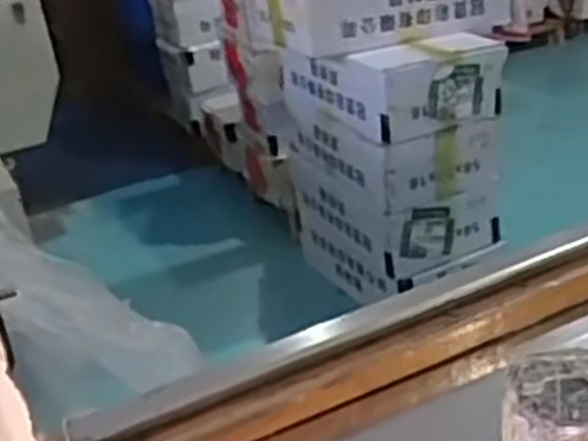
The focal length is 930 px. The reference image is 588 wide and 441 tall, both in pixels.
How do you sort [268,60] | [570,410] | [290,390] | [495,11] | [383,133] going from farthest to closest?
[268,60] → [495,11] → [383,133] → [290,390] → [570,410]

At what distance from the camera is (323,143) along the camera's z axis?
2.608 m

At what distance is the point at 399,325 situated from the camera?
2.477 feet

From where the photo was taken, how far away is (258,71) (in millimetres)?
2852

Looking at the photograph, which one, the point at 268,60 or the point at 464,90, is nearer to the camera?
the point at 464,90

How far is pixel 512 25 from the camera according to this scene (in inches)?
102.47

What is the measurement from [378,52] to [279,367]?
1.717m

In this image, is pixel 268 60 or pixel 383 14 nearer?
pixel 383 14

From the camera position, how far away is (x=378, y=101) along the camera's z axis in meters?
2.244

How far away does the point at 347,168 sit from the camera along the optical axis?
2.490 meters

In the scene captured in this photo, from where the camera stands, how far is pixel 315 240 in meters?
2.814

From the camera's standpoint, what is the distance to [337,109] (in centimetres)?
245.2

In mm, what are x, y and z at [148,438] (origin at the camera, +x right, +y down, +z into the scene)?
(-106, 158, 678)

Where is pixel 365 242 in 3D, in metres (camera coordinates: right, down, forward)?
(0.196, 0.059, 2.529)

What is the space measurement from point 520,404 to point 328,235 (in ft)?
7.055

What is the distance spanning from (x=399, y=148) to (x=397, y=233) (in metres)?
0.222

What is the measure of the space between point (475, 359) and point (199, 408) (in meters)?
0.240

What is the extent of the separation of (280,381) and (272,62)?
213.9 centimetres

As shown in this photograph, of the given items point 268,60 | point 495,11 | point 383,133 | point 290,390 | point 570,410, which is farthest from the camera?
point 268,60

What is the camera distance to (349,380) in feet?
2.375

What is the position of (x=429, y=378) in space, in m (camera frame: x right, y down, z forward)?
(0.112, 0.130, 0.762)

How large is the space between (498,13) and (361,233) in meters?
0.709

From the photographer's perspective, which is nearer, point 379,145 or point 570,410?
point 570,410
